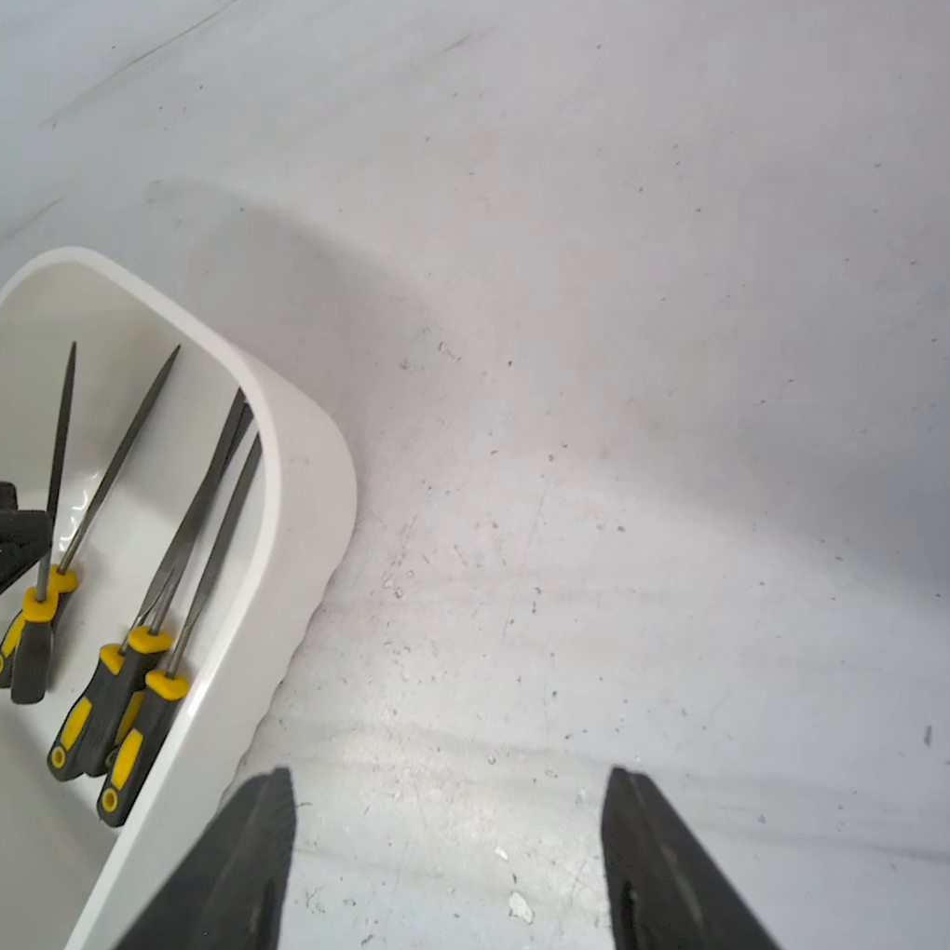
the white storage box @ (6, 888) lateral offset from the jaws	Left by 18.5 centimetres.
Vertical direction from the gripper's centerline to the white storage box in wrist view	Down.
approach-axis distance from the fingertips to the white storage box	9.3 centimetres.
